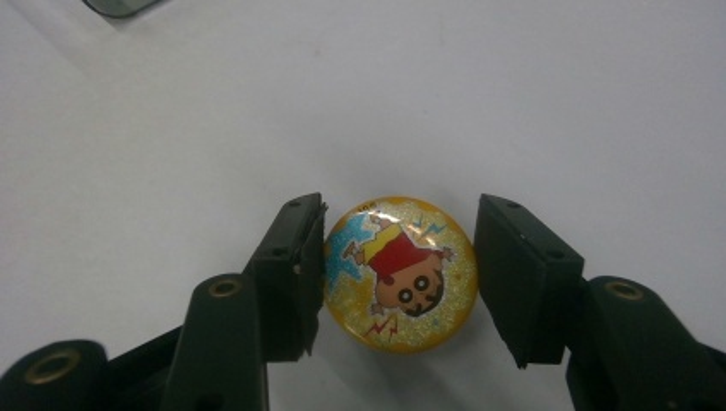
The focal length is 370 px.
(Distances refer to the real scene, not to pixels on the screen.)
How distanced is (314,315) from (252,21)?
0.512 feet

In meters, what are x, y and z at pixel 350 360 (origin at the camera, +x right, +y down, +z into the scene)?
(-0.004, 0.048, 0.115)

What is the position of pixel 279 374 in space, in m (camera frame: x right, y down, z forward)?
(-0.025, 0.051, 0.112)

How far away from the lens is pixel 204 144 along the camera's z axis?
14.8 centimetres

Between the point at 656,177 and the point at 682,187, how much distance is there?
0.40 inches

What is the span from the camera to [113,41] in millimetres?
171

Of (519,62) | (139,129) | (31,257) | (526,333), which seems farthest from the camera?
(519,62)

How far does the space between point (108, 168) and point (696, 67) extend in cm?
26.7

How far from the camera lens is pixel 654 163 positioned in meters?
0.153

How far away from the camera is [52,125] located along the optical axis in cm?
14.9

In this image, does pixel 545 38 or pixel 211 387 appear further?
pixel 545 38

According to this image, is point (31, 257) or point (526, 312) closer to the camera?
point (526, 312)

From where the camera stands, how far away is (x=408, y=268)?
8.7cm

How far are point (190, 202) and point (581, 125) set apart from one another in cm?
16.3

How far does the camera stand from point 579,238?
0.136 meters

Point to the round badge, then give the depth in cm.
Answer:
[399,274], 8.7 cm

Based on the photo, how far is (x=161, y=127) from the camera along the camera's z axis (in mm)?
150

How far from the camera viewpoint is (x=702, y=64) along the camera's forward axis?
181mm
